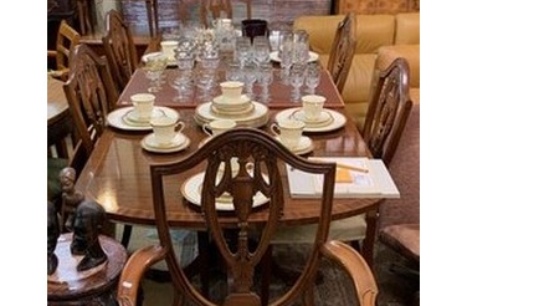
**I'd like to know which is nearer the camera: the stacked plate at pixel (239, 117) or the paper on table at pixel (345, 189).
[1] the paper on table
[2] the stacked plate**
1

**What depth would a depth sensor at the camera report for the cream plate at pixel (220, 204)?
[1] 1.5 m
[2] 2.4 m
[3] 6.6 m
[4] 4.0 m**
2

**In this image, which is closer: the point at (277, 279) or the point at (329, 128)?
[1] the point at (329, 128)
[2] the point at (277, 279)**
1

